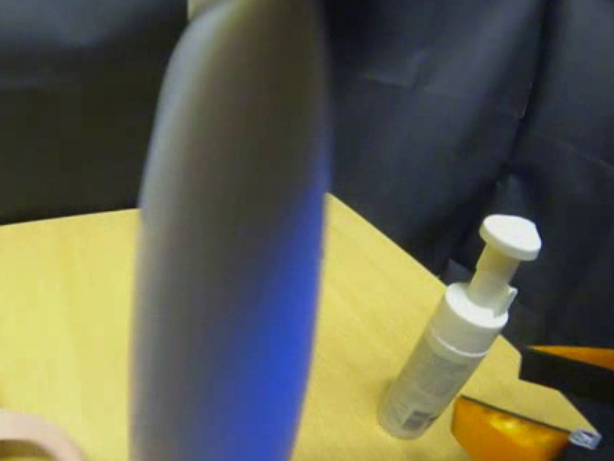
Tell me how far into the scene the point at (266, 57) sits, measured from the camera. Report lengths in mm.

Estimated at 59 millimetres.

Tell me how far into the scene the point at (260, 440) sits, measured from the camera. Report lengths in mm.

Estimated at 69 millimetres.

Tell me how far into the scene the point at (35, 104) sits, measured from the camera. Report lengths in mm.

Estimated at 360 millimetres.

